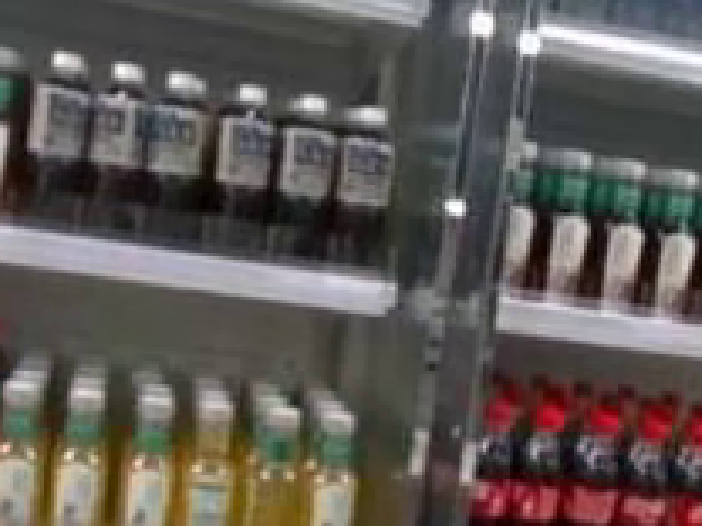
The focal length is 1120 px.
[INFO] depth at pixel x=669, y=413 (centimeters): 144.6
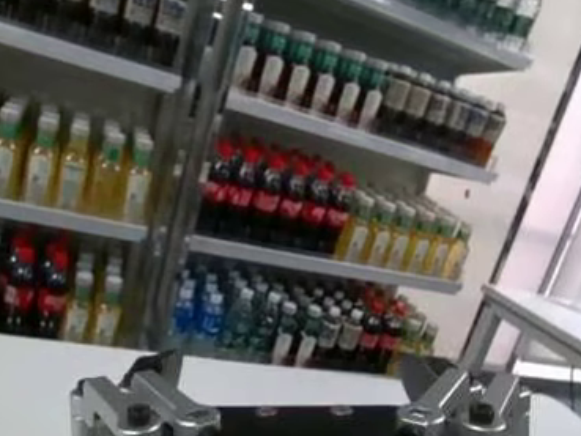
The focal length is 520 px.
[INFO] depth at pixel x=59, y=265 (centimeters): 116.8
